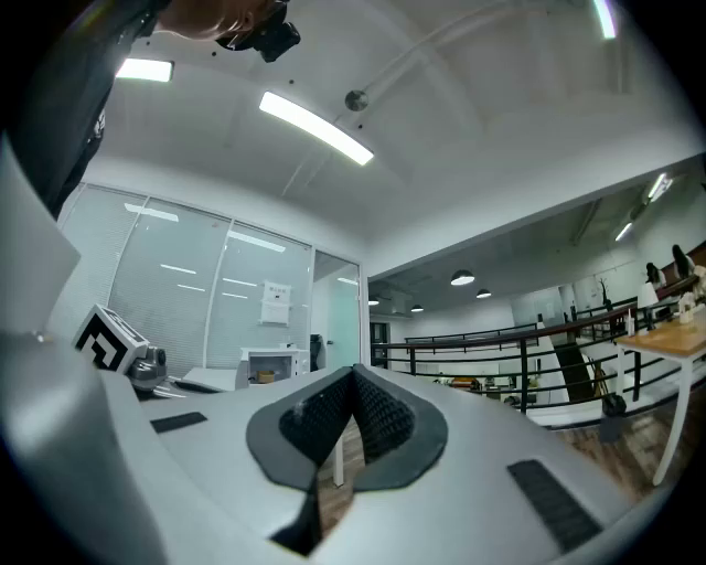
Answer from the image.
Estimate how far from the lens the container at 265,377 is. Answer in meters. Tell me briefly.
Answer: Looks like 0.94 m.
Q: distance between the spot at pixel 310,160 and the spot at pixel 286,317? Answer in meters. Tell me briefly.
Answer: Approximately 2.20 m.
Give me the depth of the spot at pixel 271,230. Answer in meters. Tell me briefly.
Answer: 1.96 m from the camera.
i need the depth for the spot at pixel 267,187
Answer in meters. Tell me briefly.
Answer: 2.05 m or so.
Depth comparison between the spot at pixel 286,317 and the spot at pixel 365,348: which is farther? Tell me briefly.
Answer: Probably the spot at pixel 365,348.
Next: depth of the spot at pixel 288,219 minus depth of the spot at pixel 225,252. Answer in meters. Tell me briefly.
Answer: Roughly 0.63 m farther from the camera.
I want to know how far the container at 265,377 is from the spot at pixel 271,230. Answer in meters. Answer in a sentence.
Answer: They're about 1.72 m apart.
